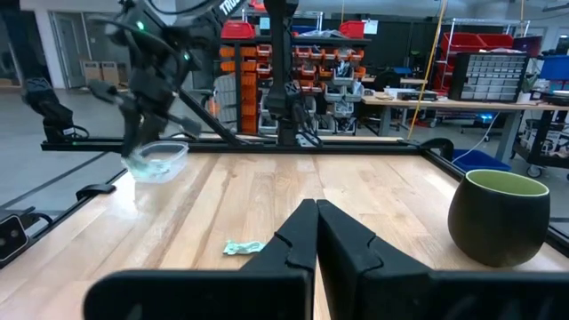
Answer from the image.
Operator: I want to know how far the packet at column 244, row 247 is from the camera. Give it in feet. Format: JSON
Robot: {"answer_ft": 1.3}
Operator: I want to know how far the point at column 556, row 178 is from the camera. Give it in feet. Format: JSON
Robot: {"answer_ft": 9.0}
Operator: I want to know how far the point at column 231, row 54 is from the camera. Give it in feet. Format: JSON
Robot: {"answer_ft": 8.0}
Operator: I want to know how far the point at column 233, row 85 is from the camera. Give it in feet. Format: JSON
Robot: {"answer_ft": 8.2}
Operator: I want to know how far the point at column 511, row 133 is from the camera. Give it in feet. Format: JSON
Robot: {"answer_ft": 9.0}
Operator: I want to know how far the point at column 24, row 187 is from the camera. Give it in feet. Format: JSON
Robot: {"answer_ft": 7.7}
Operator: From this vantage point, how far off is the point at column 440, row 172 in feet? Format: JSON
Robot: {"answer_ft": 2.2}
Operator: What distance separates the point at column 541, row 127 from the camera in feet? Format: JSON
Robot: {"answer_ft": 8.3}
